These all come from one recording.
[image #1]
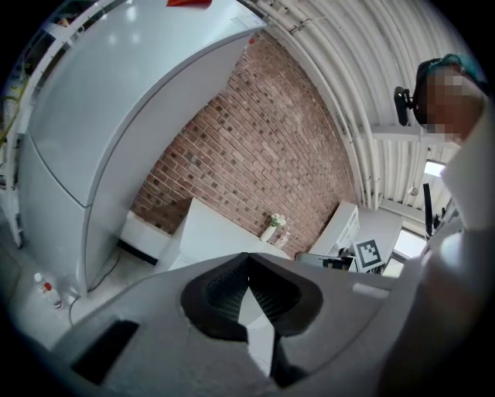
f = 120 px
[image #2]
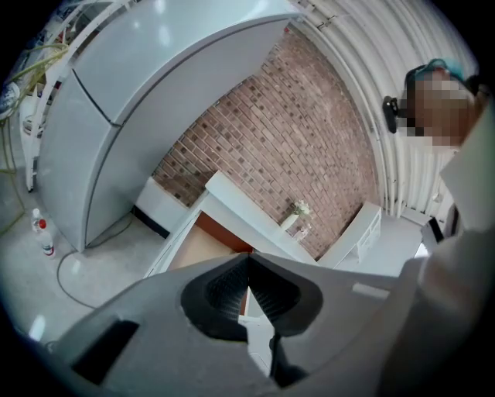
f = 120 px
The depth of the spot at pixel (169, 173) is 77.5 centimetres.
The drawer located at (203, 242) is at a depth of 45.2 centimetres.
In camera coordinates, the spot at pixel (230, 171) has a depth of 87.1 centimetres.
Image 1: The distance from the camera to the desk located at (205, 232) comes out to 52.7 centimetres.
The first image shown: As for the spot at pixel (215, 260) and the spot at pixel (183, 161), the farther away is the spot at pixel (183, 161).
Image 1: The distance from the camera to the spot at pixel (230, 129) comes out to 81.3 centimetres.
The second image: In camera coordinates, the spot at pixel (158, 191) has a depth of 76.6 centimetres.
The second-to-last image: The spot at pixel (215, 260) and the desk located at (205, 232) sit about 48.7 centimetres from each other.
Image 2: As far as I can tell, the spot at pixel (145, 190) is 73.0 centimetres from the camera.
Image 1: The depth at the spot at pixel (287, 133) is 99.6 centimetres.
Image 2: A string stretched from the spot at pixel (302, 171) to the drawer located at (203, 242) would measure 97.6 centimetres.
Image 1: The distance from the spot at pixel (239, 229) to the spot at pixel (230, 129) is 81.4 centimetres.
